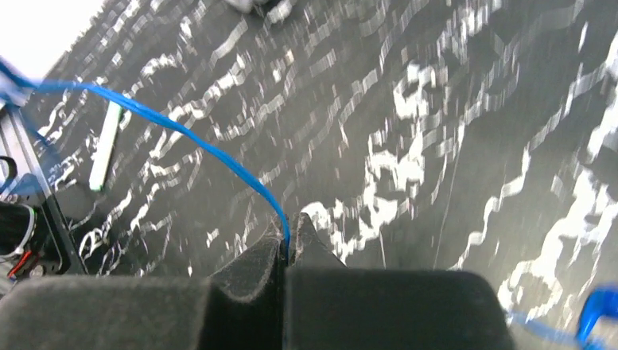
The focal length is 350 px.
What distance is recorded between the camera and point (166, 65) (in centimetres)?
42.6

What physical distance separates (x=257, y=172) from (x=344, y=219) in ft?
0.31

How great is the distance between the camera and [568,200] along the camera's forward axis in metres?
0.20

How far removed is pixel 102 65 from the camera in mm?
504

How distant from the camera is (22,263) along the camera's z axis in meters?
0.40

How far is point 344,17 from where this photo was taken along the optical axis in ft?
1.06

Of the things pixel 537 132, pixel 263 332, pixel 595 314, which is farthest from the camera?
pixel 537 132

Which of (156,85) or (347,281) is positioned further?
(156,85)

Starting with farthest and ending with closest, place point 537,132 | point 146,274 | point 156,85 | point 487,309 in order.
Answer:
1. point 156,85
2. point 146,274
3. point 537,132
4. point 487,309

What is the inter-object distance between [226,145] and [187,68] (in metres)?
0.14

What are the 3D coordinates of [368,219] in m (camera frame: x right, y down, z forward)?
(0.042, 0.032, 0.244)

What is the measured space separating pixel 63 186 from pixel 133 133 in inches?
5.01

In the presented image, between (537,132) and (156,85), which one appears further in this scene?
(156,85)

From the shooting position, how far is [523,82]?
0.23 meters

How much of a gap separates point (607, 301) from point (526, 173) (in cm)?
7.7

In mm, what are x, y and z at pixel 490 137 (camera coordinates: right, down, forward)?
(120, -25, 226)

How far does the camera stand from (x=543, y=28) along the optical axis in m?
0.24

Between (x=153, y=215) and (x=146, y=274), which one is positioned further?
(x=153, y=215)

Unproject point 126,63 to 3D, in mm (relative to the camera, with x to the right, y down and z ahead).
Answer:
(-251, -154, 473)

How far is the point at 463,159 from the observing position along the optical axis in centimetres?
22.9

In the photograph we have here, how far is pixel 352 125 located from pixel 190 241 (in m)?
0.18

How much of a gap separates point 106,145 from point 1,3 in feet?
1.09

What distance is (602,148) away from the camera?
0.20 metres
